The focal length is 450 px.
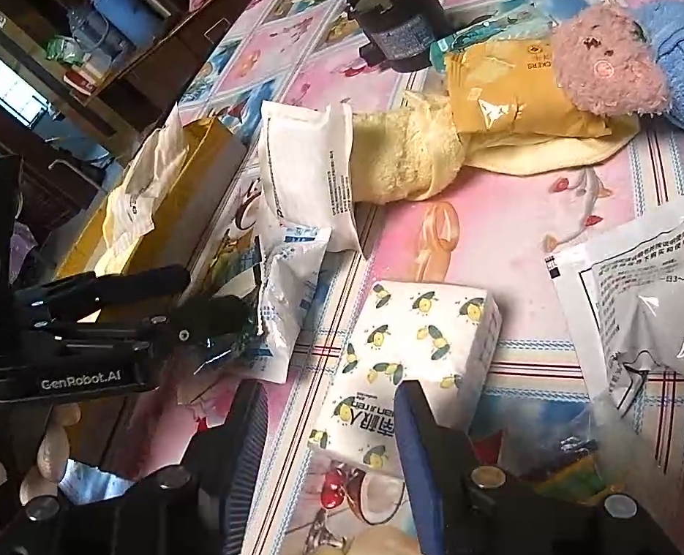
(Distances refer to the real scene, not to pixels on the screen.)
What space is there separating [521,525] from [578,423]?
81 millimetres

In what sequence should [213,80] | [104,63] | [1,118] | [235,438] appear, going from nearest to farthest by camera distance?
[235,438], [213,80], [104,63], [1,118]

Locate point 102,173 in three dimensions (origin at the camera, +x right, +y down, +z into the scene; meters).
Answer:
(-2.048, -0.894, 3.421)

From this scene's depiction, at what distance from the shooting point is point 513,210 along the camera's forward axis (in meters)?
0.19

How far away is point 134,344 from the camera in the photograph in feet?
0.53

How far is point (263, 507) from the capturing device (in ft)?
0.58

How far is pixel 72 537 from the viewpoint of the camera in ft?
0.20

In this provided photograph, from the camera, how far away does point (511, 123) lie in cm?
17.4

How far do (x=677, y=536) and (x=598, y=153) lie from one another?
6.05 inches

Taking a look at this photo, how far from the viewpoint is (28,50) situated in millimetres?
1592

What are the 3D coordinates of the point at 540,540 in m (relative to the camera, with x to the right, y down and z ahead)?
(0.033, 0.043, 0.060)

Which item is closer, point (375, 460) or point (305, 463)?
point (375, 460)

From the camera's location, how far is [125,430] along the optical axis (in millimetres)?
263

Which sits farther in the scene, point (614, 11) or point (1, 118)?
point (1, 118)

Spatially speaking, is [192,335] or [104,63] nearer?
[192,335]

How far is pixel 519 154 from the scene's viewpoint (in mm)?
192

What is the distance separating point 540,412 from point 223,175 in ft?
0.95

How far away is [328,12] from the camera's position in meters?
0.45

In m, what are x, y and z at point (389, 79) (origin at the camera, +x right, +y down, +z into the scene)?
(0.034, -0.141, 0.299)

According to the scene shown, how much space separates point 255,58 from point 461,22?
0.29 meters

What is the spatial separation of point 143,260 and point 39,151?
370.6 cm

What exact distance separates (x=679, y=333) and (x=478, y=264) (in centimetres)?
9.6

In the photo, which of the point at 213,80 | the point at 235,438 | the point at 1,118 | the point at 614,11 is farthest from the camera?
the point at 1,118
